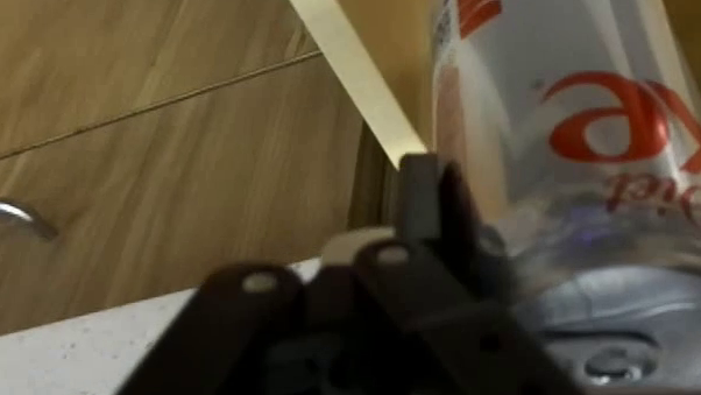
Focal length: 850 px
closer one (the spot at pixel (218, 194), the spot at pixel (48, 104)) = the spot at pixel (218, 194)
closer one (the spot at pixel (423, 9), the spot at pixel (188, 58)) = the spot at pixel (423, 9)
closer one (the spot at pixel (262, 89), the spot at pixel (601, 80)) = the spot at pixel (601, 80)
depth at the spot at pixel (574, 325) = 13.3 centimetres
dist the spot at pixel (188, 58) to the spot at pixel (601, 80) = 36.9 centimetres
the spot at pixel (48, 104) → the spot at pixel (574, 325) length = 45.1 centimetres
